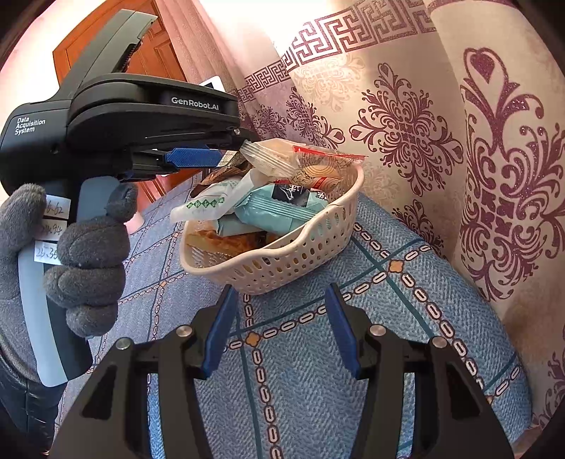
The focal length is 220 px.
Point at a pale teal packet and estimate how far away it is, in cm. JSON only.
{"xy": [277, 209], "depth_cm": 15.4}
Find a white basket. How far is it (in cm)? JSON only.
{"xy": [257, 271], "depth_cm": 14.9}
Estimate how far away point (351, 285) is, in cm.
15.9
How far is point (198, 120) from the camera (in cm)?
9.2
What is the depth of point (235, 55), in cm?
39.1
